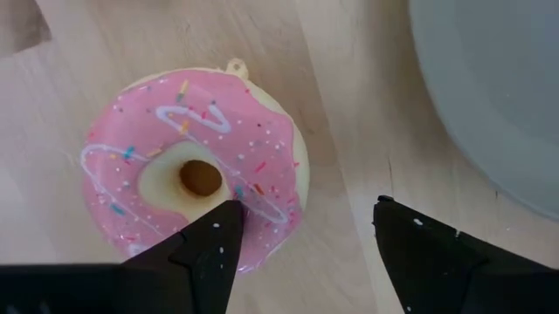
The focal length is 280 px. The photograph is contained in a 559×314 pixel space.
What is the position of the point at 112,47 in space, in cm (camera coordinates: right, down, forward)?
(-6.7, -4.4, 11.1)

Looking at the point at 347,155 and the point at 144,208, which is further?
the point at 347,155

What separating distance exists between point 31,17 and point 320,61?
0.374 ft

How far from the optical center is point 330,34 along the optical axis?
4.30 inches

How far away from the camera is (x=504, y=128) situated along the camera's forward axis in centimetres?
10.0

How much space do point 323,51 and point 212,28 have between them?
4.4cm

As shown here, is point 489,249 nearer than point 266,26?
Yes

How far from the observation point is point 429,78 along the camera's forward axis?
90 millimetres

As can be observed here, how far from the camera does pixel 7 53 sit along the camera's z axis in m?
0.112

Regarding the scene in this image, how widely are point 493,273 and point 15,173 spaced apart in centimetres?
17.4

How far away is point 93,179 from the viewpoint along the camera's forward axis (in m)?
0.095

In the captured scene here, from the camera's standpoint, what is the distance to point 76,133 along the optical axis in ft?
0.393

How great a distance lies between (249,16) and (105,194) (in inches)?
3.30

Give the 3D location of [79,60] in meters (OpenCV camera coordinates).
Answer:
(-0.082, -0.040, 0.112)

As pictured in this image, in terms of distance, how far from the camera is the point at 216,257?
0.072m

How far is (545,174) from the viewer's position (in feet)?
0.329

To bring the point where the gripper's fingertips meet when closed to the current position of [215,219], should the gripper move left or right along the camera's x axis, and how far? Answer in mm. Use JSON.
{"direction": "left", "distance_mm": 30}

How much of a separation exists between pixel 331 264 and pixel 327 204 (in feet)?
0.101

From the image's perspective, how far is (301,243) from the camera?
13.1 centimetres

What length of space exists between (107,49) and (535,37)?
0.532ft

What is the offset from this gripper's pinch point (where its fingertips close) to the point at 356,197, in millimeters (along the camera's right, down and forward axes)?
(23, -1, 15)

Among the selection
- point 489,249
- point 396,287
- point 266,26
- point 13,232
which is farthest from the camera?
point 13,232

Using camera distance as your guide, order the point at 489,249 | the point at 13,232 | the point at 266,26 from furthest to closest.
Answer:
the point at 13,232
the point at 266,26
the point at 489,249

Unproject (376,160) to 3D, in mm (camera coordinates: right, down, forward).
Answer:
(40, 1, 121)

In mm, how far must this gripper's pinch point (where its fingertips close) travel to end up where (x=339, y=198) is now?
22

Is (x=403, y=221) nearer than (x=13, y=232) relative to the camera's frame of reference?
Yes

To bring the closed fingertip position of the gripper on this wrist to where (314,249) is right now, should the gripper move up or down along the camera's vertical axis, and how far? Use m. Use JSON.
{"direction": "down", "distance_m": 0.024}
